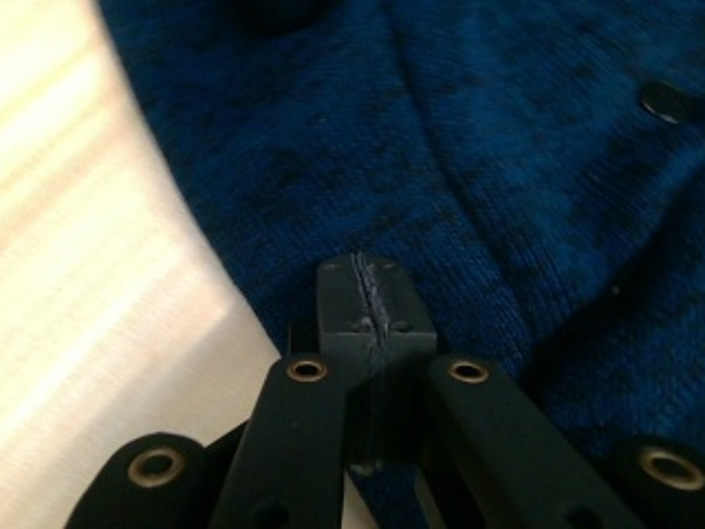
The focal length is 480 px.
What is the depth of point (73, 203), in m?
0.118
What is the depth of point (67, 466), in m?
0.106
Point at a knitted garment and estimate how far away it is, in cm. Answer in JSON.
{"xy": [426, 133], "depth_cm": 11.0}
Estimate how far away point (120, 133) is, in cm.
12.2
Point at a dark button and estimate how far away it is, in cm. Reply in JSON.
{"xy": [666, 102], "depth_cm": 11.9}
